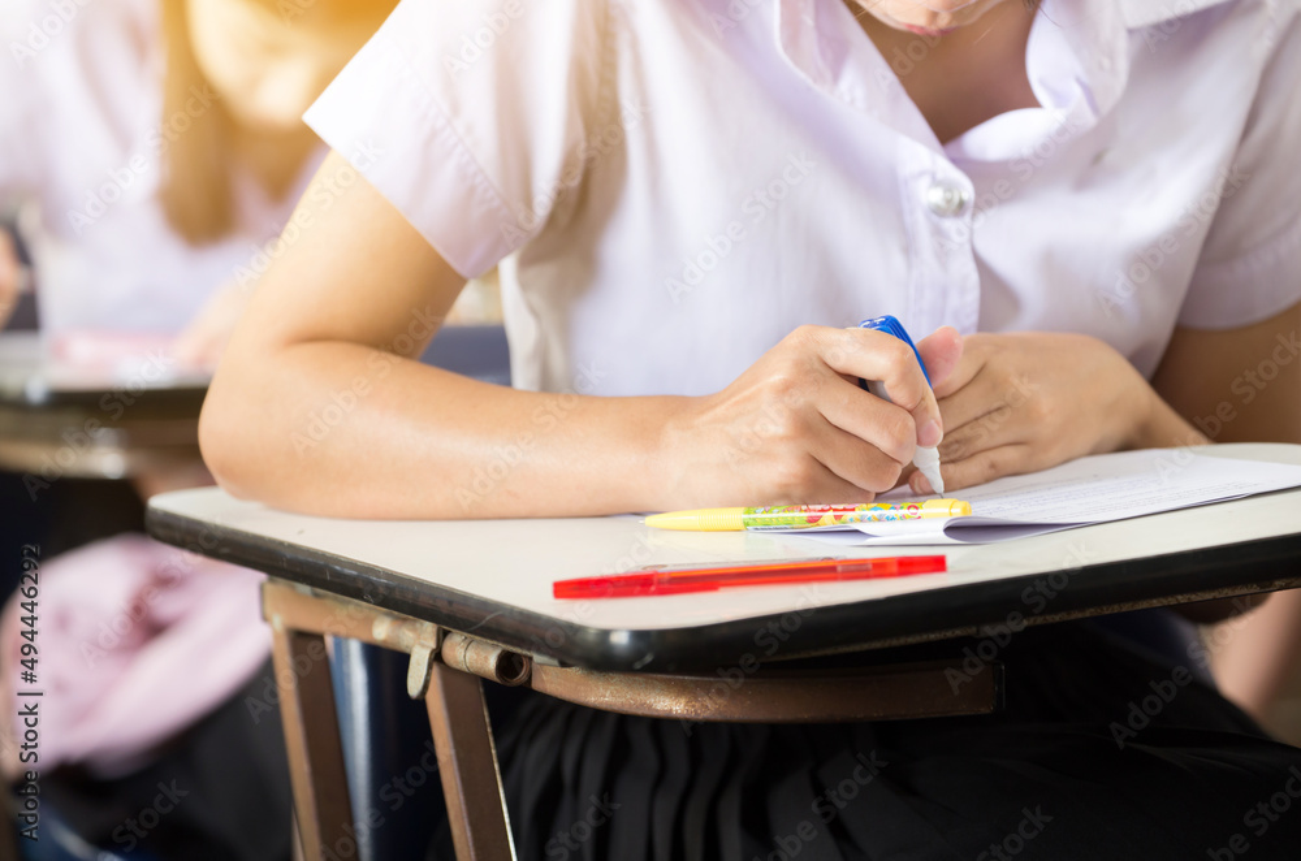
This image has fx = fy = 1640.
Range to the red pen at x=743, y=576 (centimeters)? 54.8cm
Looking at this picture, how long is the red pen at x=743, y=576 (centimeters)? 13.3cm
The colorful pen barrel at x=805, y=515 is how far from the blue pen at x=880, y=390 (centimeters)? 7.1cm
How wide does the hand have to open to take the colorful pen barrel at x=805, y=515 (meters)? 0.009m
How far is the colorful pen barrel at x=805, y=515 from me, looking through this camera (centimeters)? 63.0cm
